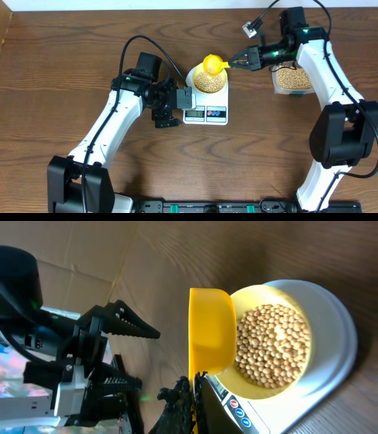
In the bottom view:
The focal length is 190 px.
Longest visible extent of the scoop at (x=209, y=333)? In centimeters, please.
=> 5.9 centimeters
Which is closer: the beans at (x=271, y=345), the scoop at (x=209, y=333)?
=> The scoop
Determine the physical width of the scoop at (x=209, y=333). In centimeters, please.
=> 3.1 centimeters
